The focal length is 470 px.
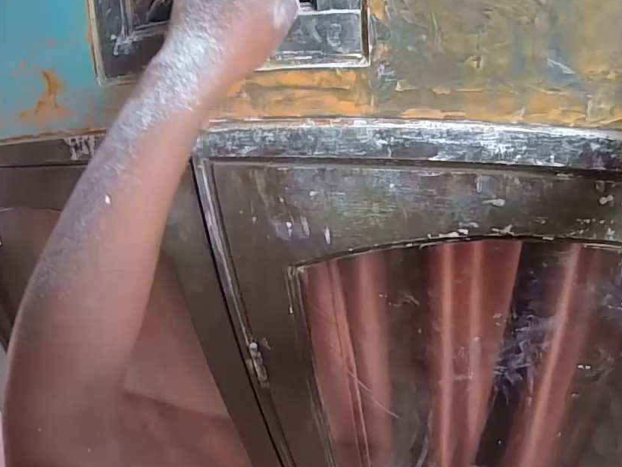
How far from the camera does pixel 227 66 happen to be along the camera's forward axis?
1.003 feet

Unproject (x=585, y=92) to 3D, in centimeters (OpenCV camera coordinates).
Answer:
(22.1, -11.7, 32.2)

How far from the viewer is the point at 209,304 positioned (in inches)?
23.72

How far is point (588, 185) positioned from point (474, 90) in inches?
5.61

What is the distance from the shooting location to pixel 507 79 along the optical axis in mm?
342

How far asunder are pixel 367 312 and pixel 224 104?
508 mm

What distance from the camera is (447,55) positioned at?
34.9cm

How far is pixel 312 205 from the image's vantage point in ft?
1.562

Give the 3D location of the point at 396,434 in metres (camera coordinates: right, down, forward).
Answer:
(0.183, 0.473, 1.008)

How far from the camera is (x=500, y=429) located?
80.6cm

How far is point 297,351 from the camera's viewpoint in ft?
1.945

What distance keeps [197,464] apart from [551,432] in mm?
1109

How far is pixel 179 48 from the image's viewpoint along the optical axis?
0.297m

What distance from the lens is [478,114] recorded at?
366 millimetres

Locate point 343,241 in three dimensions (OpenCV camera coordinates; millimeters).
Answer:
(34, 8, 487)
